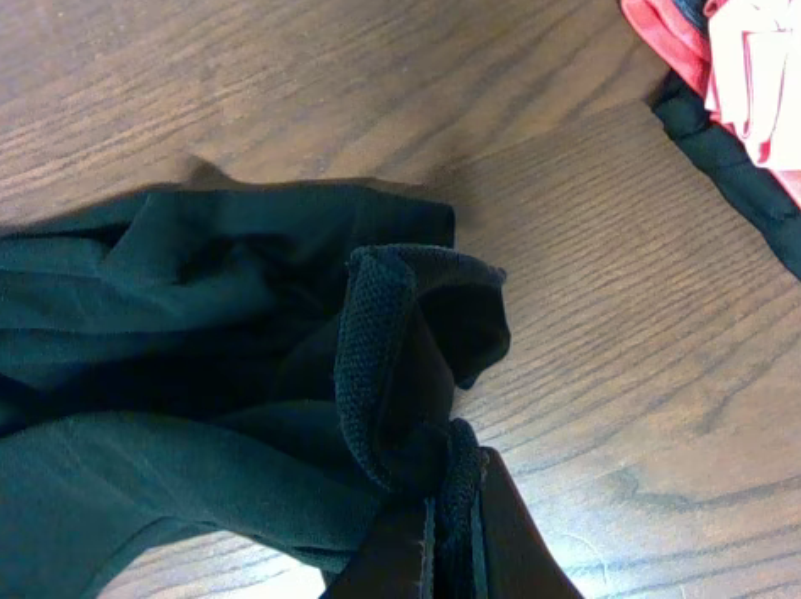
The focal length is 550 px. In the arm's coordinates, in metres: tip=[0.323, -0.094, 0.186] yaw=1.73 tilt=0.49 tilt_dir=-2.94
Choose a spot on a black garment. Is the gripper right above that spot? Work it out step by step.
Black garment: at (708, 144)
Spot straight below the gripper: (452, 493)
Error right in the picture ~ 0.120 m
Error up in the picture ~ 0.119 m
Picture right, in the arm's axes = (cos(yaw), sin(yaw)) = (cos(1.73), sin(1.73)) = (-0.159, 0.987)
Picture up, in the arm's axes = (-sin(yaw), cos(yaw)) = (-0.987, -0.159)
Move = error right * picture right + error up * picture up = 0.120 * (-0.159, 0.987) + 0.119 * (-0.987, -0.159) = (-0.137, 0.100) m
Goal = tip + move = (0.323, -0.094) + (-0.137, 0.100) = (0.186, 0.006) m
Distance to move = sqrt((-0.137)**2 + 0.100**2) = 0.170 m
Lined up (within 0.02 m)? 0.170 >= 0.02, so no
